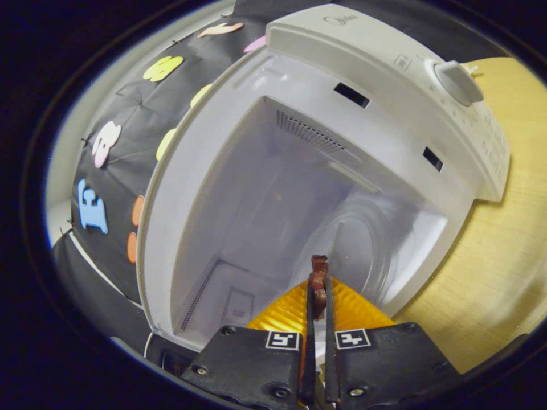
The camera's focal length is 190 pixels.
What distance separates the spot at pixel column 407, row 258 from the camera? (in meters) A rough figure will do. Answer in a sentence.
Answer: In camera coordinates, the spot at pixel column 407, row 258 has a depth of 0.13 m.
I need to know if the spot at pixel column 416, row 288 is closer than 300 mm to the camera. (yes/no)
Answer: Yes.
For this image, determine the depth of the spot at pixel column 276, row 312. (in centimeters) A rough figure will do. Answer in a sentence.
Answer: The spot at pixel column 276, row 312 sits 9 cm from the camera.
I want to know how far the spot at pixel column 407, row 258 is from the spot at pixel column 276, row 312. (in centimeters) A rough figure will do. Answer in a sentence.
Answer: A straight line from the spot at pixel column 407, row 258 to the spot at pixel column 276, row 312 would be 13 cm long.
